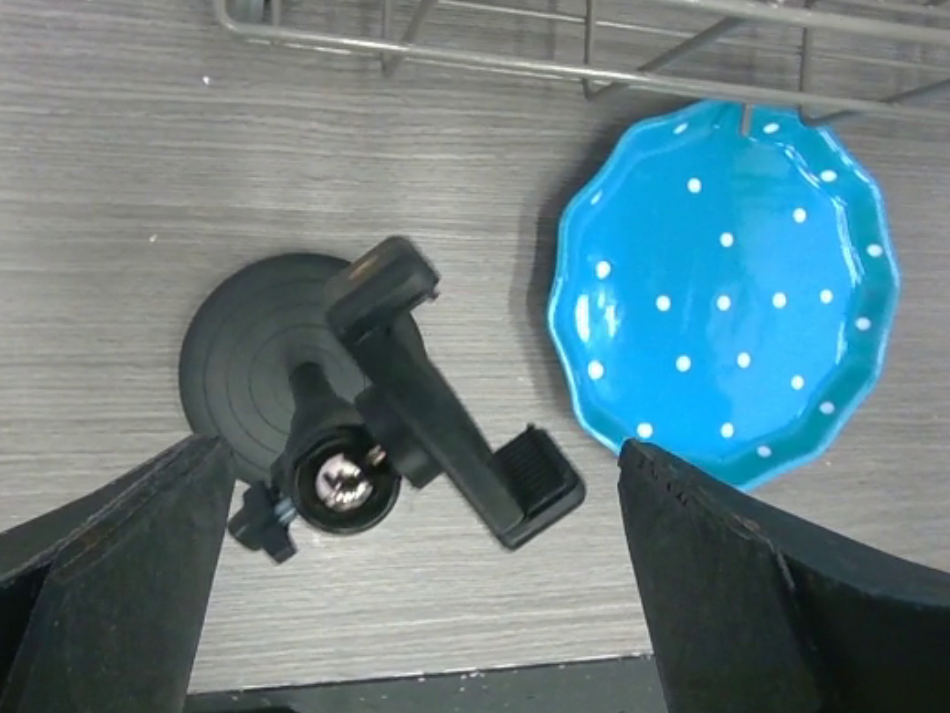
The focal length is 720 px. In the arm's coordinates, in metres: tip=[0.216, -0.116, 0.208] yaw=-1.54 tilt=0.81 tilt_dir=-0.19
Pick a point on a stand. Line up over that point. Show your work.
Stand: at (422, 463)
Spot straight below the gripper: (415, 447)
Error right in the picture ≈ 0.002 m
Error up in the picture ≈ -0.004 m
Picture right, in the arm's axes = (cos(yaw), sin(yaw)) = (cos(-1.54), sin(-1.54)) = (0.031, -1.000)
Picture up, in the arm's axes = (-sin(yaw), cos(yaw)) = (1.000, 0.031)
Move = error right · picture right + error up · picture up = 0.002 · (0.031, -1.000) + (-0.004) · (1.000, 0.031) = (-0.004, -0.002) m
New position = tip + move = (0.216, -0.116) + (-0.004, -0.002) = (0.212, -0.118) m
Length of the move = √((-0.004)² + (-0.002)²) = 0.004 m
Lined up before moving (within 0.02 m)? 0.004 < 0.02, so yes
